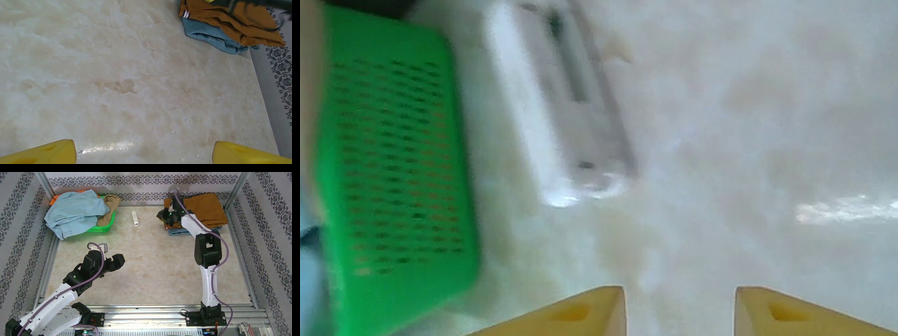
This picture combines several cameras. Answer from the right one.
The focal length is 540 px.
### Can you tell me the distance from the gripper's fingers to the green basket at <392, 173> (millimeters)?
approx 298 millimeters

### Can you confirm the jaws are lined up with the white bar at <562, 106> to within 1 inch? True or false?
false

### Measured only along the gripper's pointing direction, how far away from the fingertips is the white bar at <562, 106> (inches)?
About 5.9 inches along the axis.

